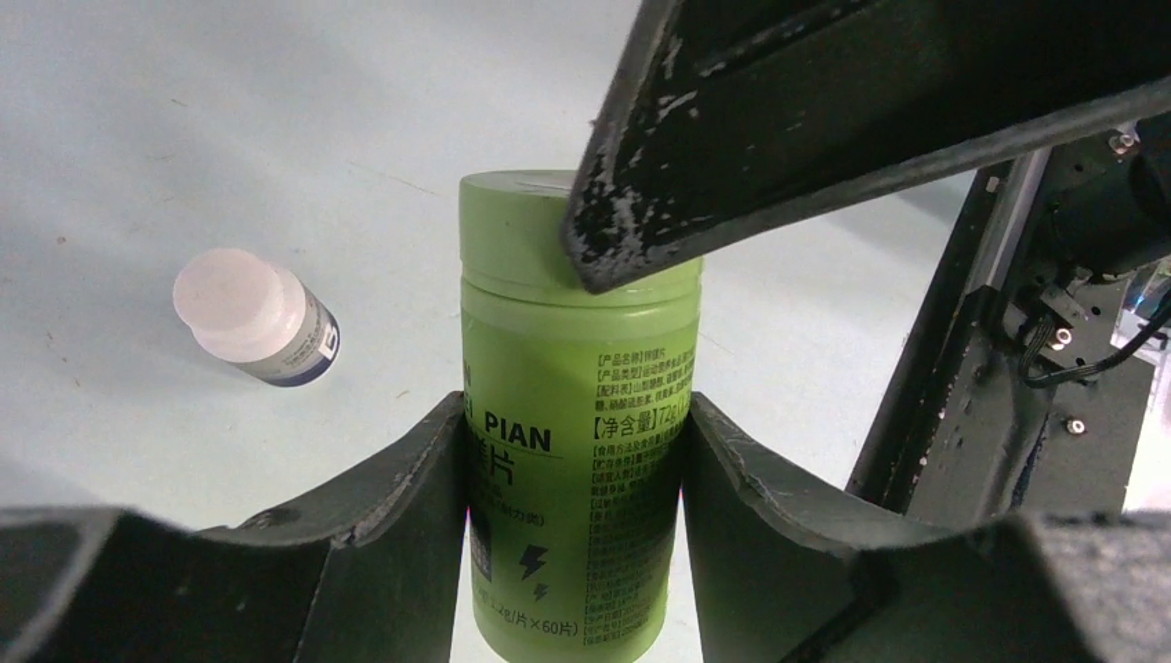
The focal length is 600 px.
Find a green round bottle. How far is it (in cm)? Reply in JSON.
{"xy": [579, 358], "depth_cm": 10.3}
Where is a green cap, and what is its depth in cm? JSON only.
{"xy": [514, 200], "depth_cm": 9.7}
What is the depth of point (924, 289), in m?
0.39
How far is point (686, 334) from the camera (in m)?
0.11
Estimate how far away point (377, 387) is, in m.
0.33
